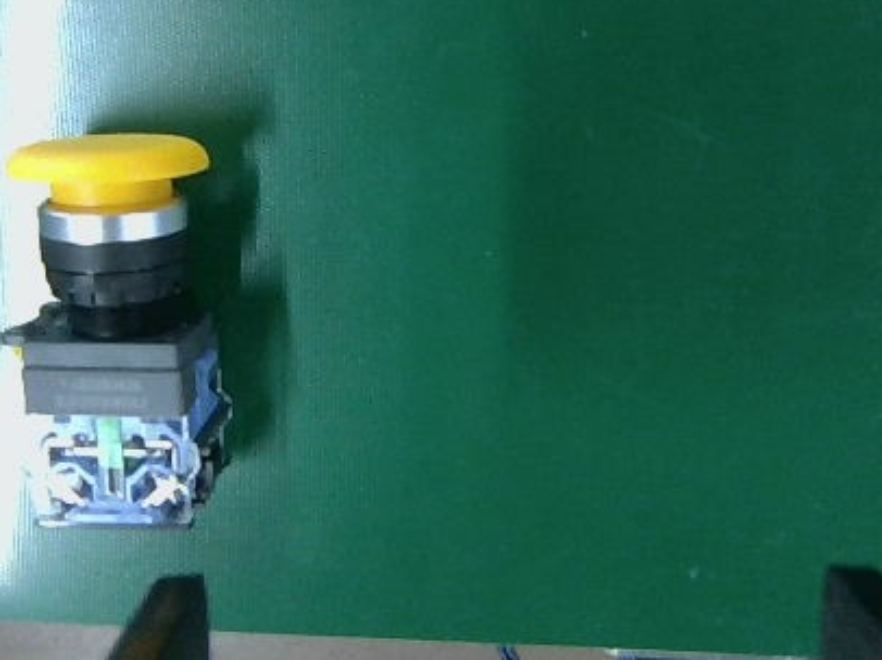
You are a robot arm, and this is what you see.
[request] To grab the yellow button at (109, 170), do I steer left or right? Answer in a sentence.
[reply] Relative to my fingers, the yellow button at (109, 170) is on my left.
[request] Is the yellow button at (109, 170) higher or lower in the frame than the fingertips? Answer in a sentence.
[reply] In the frame, the yellow button at (109, 170) appears higher than the fingertips.
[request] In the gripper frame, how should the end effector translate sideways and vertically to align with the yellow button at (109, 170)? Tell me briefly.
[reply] You'd move 2.9 inches to the left and 2.6 inches up.
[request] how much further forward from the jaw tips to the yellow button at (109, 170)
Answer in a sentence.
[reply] In the pointing direction, the distance still to close between the jaws and the yellow button at (109, 170) is 1.6 inches.
